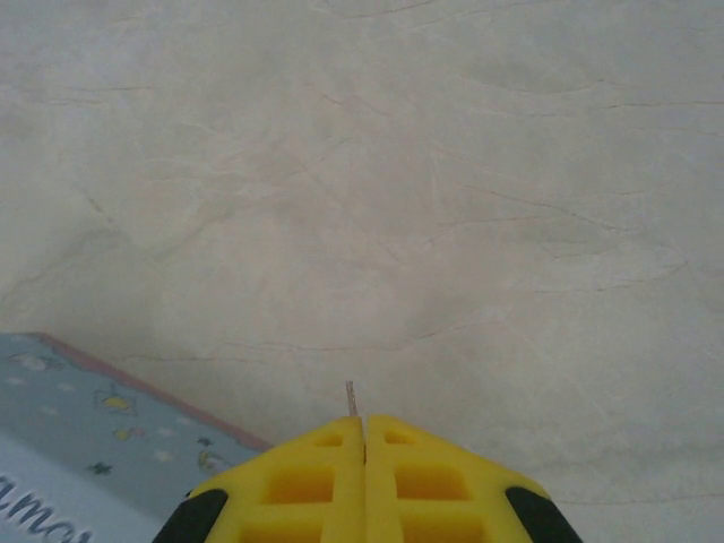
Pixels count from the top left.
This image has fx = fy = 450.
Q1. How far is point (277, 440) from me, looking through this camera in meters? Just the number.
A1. 0.18

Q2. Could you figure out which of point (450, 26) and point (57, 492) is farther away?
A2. point (450, 26)

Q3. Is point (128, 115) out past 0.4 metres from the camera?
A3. No.

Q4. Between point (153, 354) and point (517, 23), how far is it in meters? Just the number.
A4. 0.21

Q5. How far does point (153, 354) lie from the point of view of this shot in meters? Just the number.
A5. 0.19

